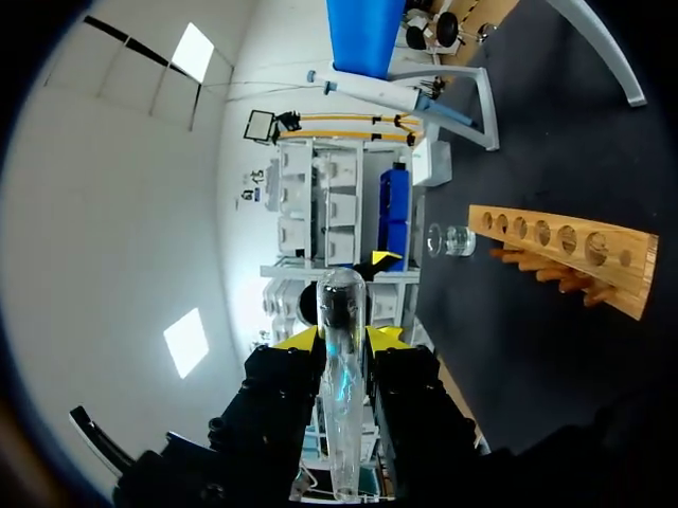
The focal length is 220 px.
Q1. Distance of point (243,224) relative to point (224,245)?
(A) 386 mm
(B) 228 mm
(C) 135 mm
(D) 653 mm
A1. (A)

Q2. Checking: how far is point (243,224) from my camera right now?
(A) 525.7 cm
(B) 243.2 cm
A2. (B)

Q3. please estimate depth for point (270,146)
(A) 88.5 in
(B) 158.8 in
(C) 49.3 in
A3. (A)

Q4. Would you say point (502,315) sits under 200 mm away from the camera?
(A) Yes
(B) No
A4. (B)

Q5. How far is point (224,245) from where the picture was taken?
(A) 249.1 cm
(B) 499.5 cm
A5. (A)

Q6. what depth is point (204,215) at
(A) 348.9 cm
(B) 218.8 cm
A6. (B)

